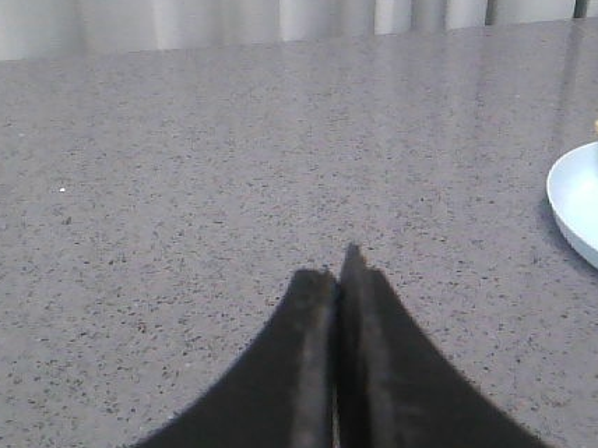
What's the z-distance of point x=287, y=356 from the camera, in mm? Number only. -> 90
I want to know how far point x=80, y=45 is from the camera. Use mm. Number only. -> 722
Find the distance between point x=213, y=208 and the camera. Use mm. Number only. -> 453
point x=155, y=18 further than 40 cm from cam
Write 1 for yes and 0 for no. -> 1
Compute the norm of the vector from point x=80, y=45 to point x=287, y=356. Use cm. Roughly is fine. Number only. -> 70
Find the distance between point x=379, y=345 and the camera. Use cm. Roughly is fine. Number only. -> 9
